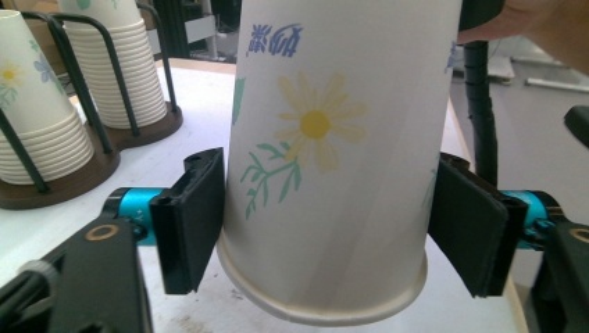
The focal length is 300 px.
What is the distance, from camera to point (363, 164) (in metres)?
0.07

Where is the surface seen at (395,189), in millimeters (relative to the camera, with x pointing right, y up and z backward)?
(24, -6, -73)

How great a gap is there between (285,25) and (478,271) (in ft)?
0.25

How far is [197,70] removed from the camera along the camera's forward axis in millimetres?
552

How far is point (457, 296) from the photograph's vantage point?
0.19 metres

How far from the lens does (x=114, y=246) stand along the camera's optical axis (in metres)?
0.06

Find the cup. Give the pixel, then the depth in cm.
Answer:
[327, 139], 6.8 cm

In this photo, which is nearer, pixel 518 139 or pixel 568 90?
pixel 518 139

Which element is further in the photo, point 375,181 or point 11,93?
point 11,93

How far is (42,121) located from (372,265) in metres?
0.28

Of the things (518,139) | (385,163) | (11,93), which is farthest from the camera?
(518,139)

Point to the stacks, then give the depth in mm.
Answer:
[42, 131], 238 mm

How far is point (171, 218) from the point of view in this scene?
2.85 inches

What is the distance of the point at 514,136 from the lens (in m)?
1.63

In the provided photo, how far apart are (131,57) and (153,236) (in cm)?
28.3

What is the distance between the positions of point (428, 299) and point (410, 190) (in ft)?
0.48

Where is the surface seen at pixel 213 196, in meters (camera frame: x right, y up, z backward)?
(-0.025, -0.009, -0.091)

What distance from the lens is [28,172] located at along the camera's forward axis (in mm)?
234

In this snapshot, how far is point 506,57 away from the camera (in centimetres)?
269.5
